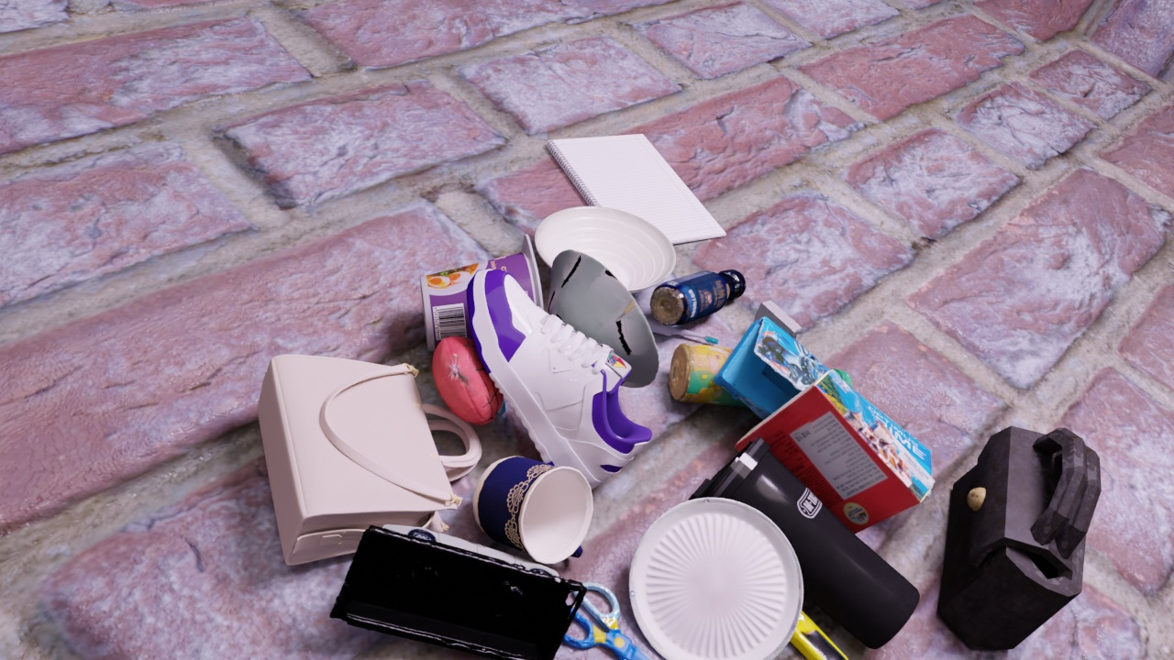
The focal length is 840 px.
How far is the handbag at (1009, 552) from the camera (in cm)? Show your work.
Edges: (1031, 430), (1006, 649)
Real size ~ 21.9 cm
Apparent size = sqrt((1031 - 1006)**2 + (649 - 430)**2) = 220 px
Distance from the camera = focal length * real size / apparent size = 840 * 21.9 / 220 = 83.6 cm
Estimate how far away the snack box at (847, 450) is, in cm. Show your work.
Edges: (784, 404), (910, 507)
Real size ~ 16.3 cm
Apparent size = sqrt((910 - 784)**2 + (507 - 404)**2) = 163 px
Distance from the camera = focal length * real size / apparent size = 840 * 16.3 / 163 = 84.0 cm
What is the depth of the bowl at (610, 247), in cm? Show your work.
Edges: (538, 225), (674, 268)
Real size ~ 17.9 cm
Apparent size = sqrt((674 - 538)**2 + (268 - 225)**2) = 143 px
Distance from the camera = focal length * real size / apparent size = 840 * 17.9 / 143 = 105.1 cm
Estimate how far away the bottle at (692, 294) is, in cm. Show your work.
Edges: (651, 310), (745, 282)
Real size ~ 12.3 cm
Apparent size = sqrt((745 - 651)**2 + (310 - 282)**2) = 98 px
Distance from the camera = focal length * real size / apparent size = 840 * 12.3 / 98 = 105.4 cm
